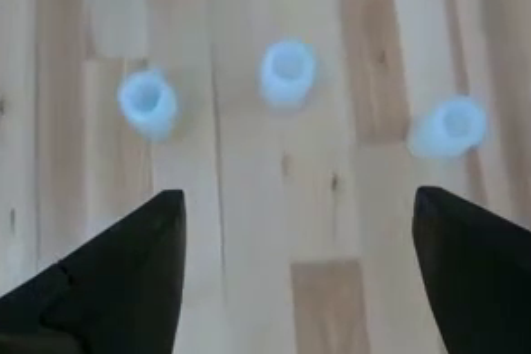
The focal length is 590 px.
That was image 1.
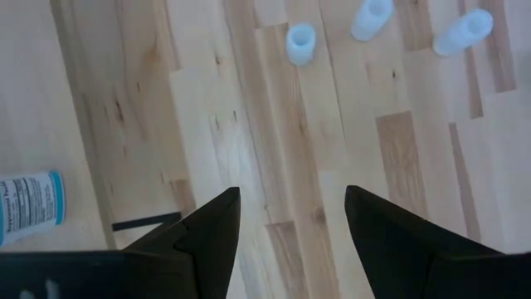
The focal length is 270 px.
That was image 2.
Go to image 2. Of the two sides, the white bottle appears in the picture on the right.
